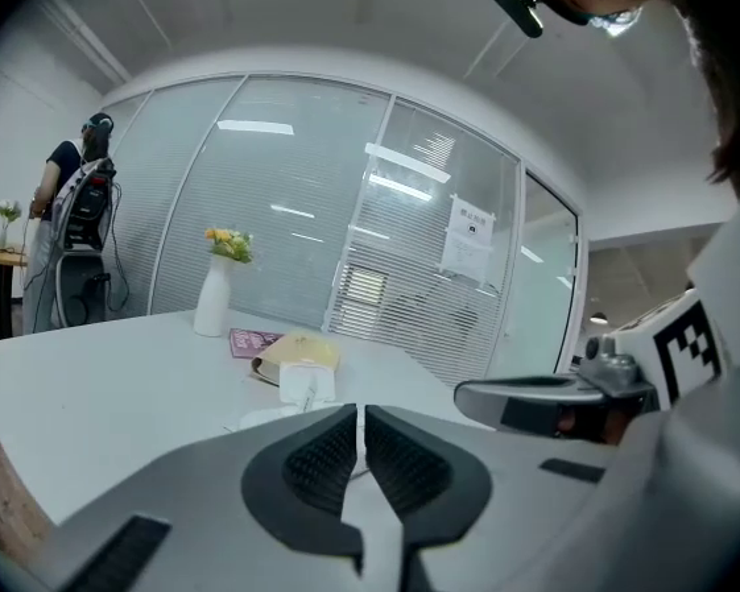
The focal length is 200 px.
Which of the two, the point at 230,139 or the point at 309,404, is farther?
the point at 230,139

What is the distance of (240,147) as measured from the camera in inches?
36.26

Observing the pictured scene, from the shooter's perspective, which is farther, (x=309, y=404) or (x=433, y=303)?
(x=433, y=303)

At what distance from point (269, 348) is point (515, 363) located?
1863 millimetres

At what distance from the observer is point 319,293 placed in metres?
1.00

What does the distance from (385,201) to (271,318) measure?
0.89 m

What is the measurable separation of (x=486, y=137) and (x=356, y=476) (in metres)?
1.99

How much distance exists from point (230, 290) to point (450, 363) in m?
1.19

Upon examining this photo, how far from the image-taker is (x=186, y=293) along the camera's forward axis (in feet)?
2.86

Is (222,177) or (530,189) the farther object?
(530,189)

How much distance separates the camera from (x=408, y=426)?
0.08m

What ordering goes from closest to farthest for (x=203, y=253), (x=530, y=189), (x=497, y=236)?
(x=203, y=253) → (x=497, y=236) → (x=530, y=189)

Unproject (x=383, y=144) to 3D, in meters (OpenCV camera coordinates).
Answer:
(0.087, -0.934, 1.068)

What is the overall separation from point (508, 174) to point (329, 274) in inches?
61.20

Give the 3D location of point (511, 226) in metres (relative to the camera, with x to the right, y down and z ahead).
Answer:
(1.017, -0.513, 1.246)

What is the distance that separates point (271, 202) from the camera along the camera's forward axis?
0.96 meters

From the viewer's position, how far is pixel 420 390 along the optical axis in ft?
1.73

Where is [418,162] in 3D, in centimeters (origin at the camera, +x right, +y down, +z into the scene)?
(30.7, -83.1, 110.8)

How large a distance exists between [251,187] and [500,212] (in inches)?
62.93

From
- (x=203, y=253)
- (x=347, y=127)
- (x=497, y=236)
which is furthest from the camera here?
(x=497, y=236)

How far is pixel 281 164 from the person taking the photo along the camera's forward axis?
967 mm

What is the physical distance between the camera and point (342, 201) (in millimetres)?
1025

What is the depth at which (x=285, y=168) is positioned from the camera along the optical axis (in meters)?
0.97
